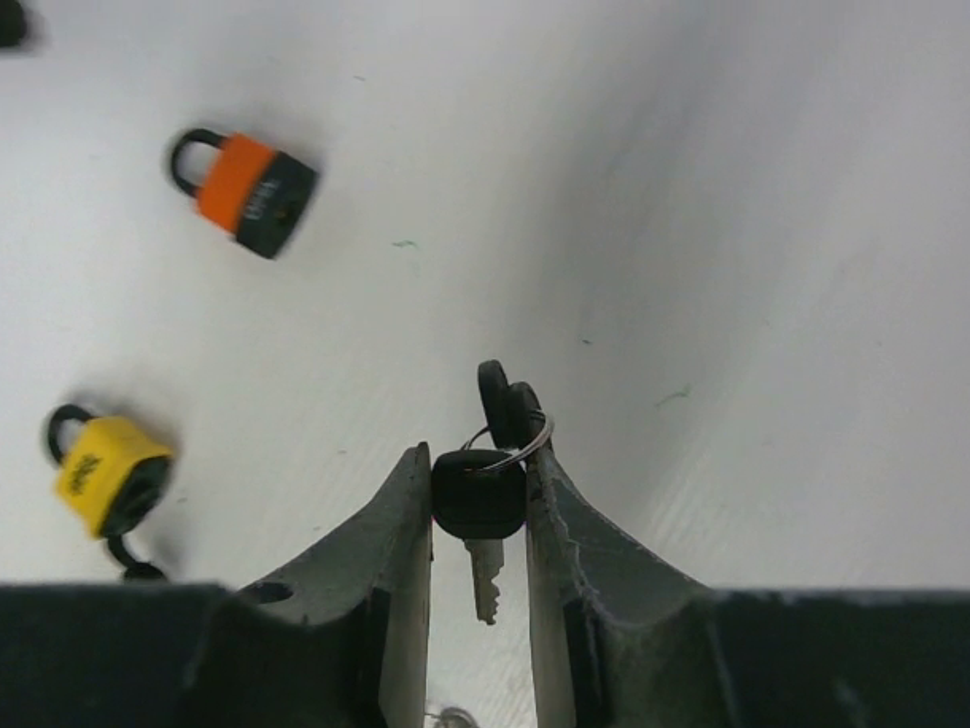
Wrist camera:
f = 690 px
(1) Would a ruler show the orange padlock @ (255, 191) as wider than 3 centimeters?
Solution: yep
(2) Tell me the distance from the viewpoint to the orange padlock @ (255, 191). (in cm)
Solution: 29.9 centimeters
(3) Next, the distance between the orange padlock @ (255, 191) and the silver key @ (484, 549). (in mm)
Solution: 212 millimeters
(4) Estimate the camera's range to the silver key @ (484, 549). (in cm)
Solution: 15.7 centimeters
